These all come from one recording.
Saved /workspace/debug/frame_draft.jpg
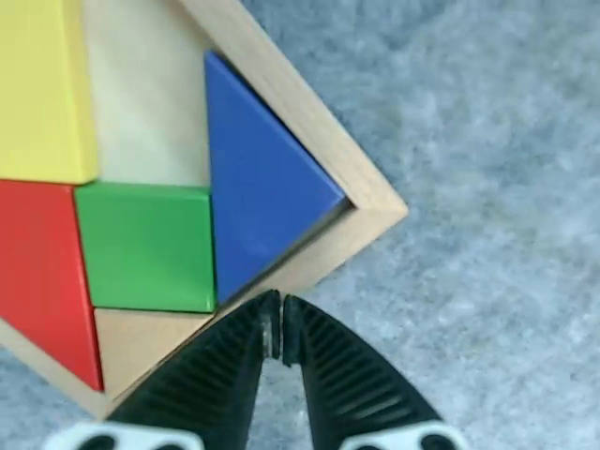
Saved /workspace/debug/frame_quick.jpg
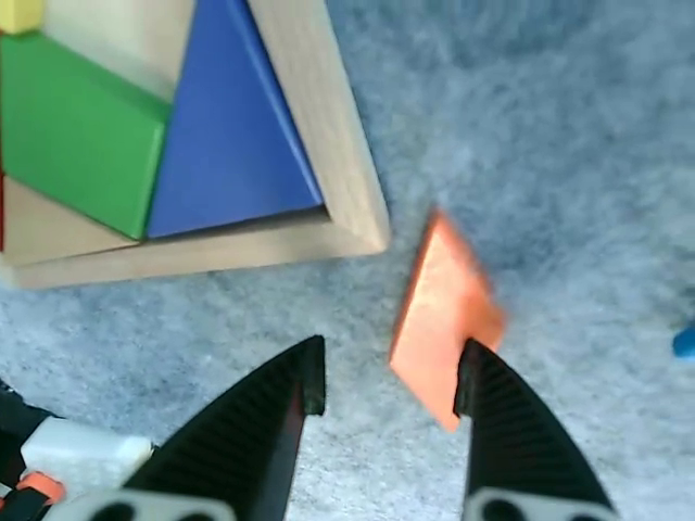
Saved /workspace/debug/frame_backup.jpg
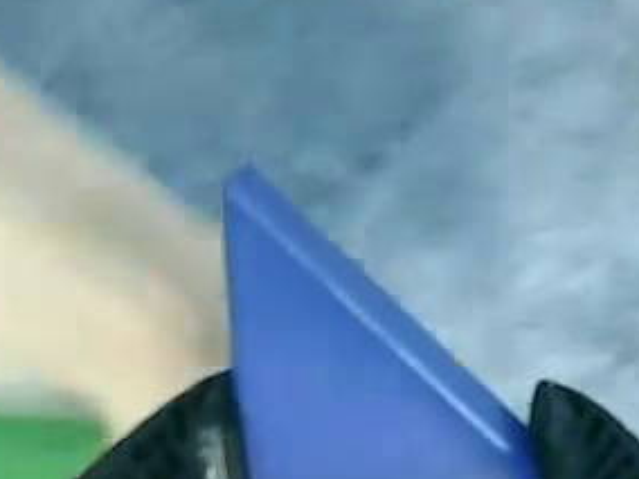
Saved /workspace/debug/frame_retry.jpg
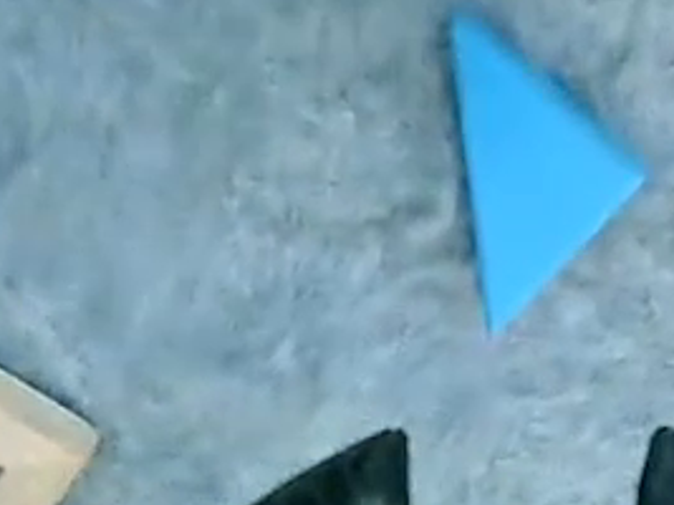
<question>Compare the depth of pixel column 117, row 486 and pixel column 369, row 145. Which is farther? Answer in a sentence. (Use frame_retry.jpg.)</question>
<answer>Checking pixel column 117, row 486 against pixel column 369, row 145, the farther from the camera turns out to be pixel column 117, row 486.</answer>
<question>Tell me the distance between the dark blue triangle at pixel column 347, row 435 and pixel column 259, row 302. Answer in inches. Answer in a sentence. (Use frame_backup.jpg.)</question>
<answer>From the dark blue triangle at pixel column 347, row 435 to pixel column 259, row 302 it is 0.7 inches.</answer>
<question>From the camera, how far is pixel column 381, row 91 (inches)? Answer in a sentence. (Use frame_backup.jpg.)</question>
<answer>Looking through the camera, pixel column 381, row 91 is about 5.1 inches away.</answer>
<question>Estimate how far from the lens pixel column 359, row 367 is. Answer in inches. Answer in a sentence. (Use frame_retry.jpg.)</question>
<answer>From the lens, pixel column 359, row 367 is about 7.2 inches away.</answer>
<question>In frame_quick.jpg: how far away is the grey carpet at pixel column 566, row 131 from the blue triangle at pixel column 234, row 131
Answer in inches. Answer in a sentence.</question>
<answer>As the crow flies, the blue triangle at pixel column 234, row 131 to the grey carpet at pixel column 566, row 131 is 2.5 inches.</answer>
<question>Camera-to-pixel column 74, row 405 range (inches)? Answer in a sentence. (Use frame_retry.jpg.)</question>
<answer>Pixel column 74, row 405 appears at a camera distance of 7.6 inches.</answer>
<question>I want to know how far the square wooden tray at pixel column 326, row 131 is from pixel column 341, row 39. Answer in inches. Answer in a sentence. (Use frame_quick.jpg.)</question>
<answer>Going straight from the square wooden tray at pixel column 326, row 131 to pixel column 341, row 39 covers 0.7 inches.</answer>
